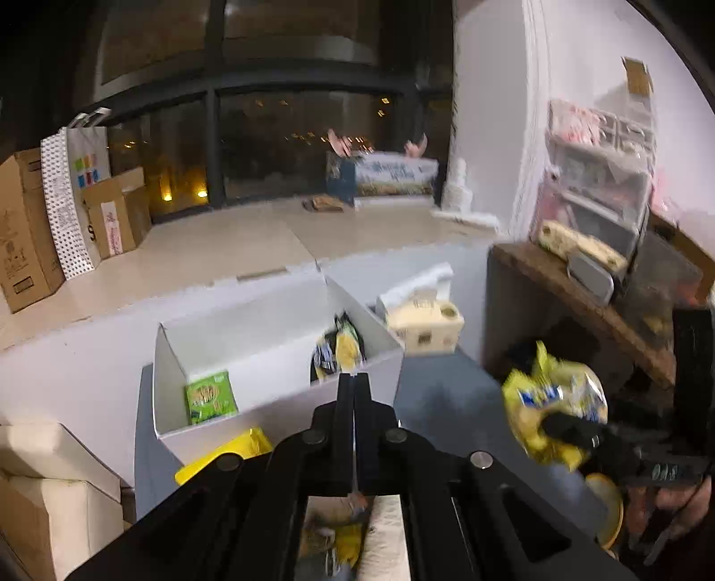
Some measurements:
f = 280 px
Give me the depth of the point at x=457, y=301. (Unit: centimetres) 69.9 centimetres.
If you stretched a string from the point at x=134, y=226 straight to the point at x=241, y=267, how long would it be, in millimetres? 434 millimetres.
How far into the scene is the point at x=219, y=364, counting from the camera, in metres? 0.418 metres.
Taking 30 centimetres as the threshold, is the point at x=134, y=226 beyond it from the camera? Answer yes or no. Yes.
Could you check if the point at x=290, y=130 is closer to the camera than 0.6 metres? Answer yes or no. No.
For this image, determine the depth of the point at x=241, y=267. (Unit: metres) 0.451 metres.
